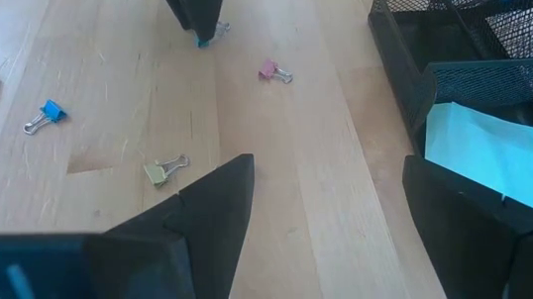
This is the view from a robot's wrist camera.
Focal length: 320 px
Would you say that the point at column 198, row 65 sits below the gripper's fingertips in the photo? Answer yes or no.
No.
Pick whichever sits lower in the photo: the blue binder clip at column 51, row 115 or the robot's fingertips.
In the photo, the robot's fingertips appear lower than the blue binder clip at column 51, row 115.
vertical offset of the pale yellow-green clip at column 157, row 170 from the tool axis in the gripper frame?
The up/down move of the end effector in its own frame that lines it up with the pale yellow-green clip at column 157, row 170 is 1.7 in down.
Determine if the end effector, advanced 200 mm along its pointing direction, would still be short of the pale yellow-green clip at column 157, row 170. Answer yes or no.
No
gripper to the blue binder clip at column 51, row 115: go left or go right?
Aligning the TCP with the blue binder clip at column 51, row 115 requires a shift to the left.
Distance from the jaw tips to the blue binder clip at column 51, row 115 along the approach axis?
Moving straight along its axis, the tool tip reaches the level of the blue binder clip at column 51, row 115 after 4.2 in.
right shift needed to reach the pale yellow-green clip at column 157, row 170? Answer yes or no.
No
